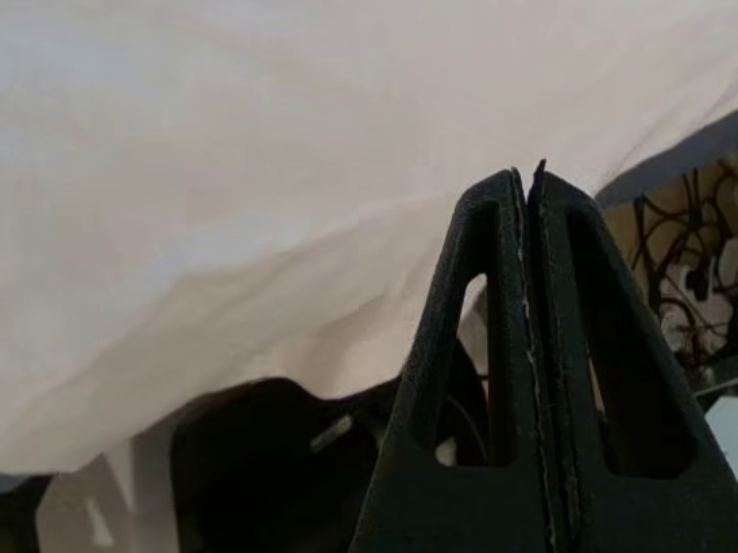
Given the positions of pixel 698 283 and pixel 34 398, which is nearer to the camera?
pixel 34 398

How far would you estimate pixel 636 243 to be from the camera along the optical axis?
1.373m

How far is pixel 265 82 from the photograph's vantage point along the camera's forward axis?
243mm

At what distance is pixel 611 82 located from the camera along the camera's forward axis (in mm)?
370

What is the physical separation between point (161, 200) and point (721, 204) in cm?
150.4

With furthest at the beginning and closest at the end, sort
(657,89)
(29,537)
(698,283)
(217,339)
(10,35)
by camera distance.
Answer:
(698,283) → (29,537) → (657,89) → (217,339) → (10,35)

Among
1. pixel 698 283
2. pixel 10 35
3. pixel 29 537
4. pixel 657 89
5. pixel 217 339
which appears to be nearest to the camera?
pixel 10 35

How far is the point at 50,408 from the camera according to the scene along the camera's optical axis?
0.738 ft

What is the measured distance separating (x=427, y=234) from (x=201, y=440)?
359mm

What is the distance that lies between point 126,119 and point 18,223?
0.035 meters

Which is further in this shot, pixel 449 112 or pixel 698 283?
pixel 698 283

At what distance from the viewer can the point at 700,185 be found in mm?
1516

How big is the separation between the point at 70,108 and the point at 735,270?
1.562 metres

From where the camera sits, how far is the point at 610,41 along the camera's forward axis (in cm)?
36.1

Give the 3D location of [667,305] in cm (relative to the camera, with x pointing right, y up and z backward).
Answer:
(49.3, -4.8, -141.5)

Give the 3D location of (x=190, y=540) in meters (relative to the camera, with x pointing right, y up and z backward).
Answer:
(-0.125, -0.187, -0.649)

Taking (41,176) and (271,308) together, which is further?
(271,308)

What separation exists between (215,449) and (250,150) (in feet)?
1.423

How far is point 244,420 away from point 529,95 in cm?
39.4

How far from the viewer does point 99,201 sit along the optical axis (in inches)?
8.46

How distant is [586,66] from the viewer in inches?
13.86

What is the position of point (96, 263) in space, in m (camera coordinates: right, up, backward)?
(-0.065, 0.003, -0.218)

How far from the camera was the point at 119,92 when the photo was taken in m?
0.213
